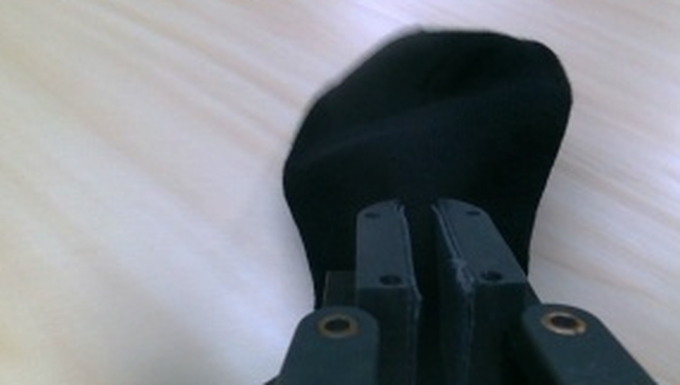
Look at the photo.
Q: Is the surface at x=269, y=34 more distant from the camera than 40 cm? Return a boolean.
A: False
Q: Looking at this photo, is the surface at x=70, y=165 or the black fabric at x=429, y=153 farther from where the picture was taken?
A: The surface at x=70, y=165.
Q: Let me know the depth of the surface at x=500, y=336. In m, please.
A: Looks like 0.076 m.
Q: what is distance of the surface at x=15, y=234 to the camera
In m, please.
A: 0.166 m.
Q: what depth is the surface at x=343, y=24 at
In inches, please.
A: It's about 8.8 in away.
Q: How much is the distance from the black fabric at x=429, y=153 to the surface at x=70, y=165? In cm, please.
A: Estimated: 12.6 cm.
